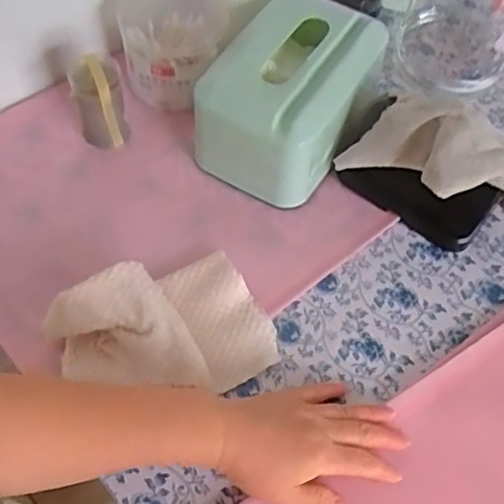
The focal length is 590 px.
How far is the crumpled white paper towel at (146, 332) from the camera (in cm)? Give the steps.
Endpoints: (48, 339), (267, 316)
Actual size ≈ 17.5 cm
Apparent size = √((267 − 48)² + (339 − 316)²) = 220 px
Distance = focal length × actual size ÷ apparent size = 590 × 17.5 ÷ 220 = 46.9 cm
